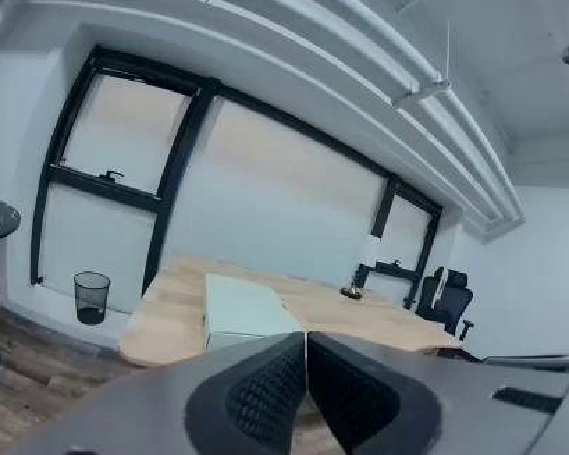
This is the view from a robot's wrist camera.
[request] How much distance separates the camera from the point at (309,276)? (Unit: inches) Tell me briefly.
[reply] The point at (309,276) appears at a camera distance of 64.3 in.
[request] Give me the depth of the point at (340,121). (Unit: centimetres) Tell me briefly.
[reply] The point at (340,121) is at a depth of 126.2 cm.
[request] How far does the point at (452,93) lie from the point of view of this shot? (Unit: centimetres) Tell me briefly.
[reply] The distance from the camera to the point at (452,93) is 83.1 cm.
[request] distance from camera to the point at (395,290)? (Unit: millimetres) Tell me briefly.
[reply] Seen from the camera, the point at (395,290) lies at a depth of 1966 mm.
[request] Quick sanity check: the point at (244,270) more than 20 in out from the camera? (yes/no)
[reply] yes
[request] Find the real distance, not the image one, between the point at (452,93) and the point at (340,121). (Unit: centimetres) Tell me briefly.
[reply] The real-world distance between the point at (452,93) and the point at (340,121) is approximately 69.8 cm.
